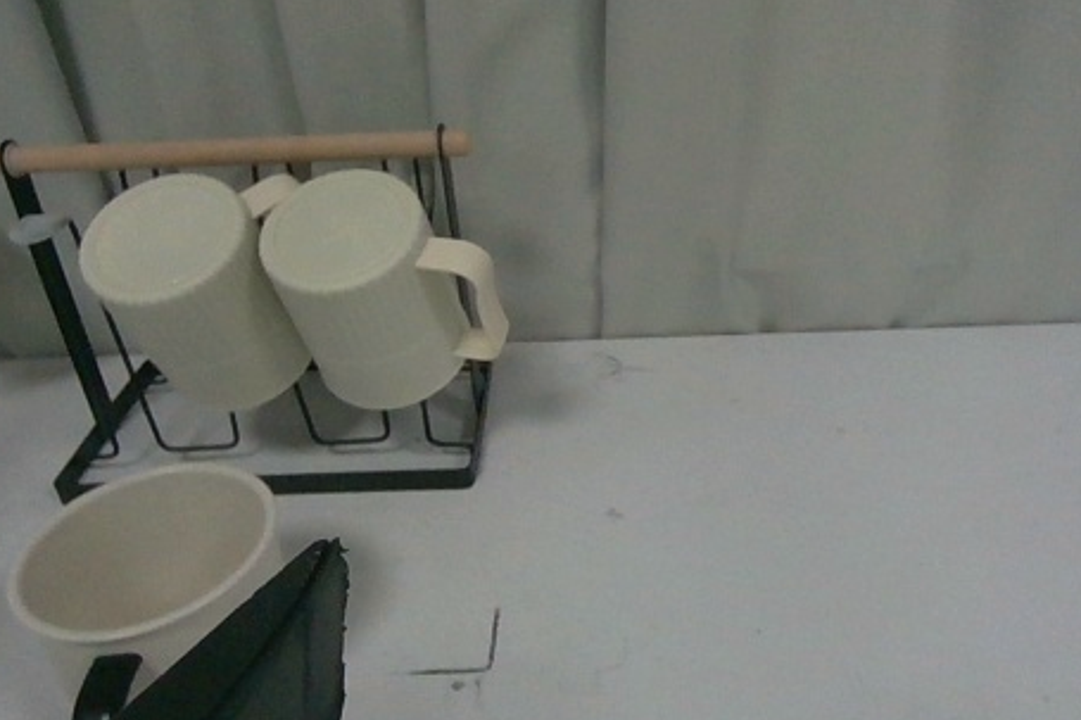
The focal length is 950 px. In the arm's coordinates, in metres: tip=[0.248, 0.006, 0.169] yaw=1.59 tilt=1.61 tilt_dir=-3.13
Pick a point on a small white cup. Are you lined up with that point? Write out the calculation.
Small white cup: pixel (169, 253)
Spot straight below the gripper: below the picture
Error right in the picture ≈ -0.207 m
Error up in the picture ≈ 0.304 m
Picture right, in the arm's axes = (cos(yaw), sin(yaw)) = (cos(1.59), sin(1.59)) = (-0.019, 1.000)
Picture up, in the arm's axes = (-sin(yaw), cos(yaw)) = (-1.000, -0.019)
Move = error right × picture right + error up × picture up = -0.207 × (-0.019, 1.000) + 0.304 × (-1.000, -0.019) = (-0.300, -0.213) m
New position = tip + move = (0.248, 0.006) + (-0.300, -0.213) = (-0.052, -0.207) m
Distance to move = √((-0.300)² + (-0.213)²) = 0.368 m
Lined up (within 0.02 m)? 0.368 ≥ 0.02, so no
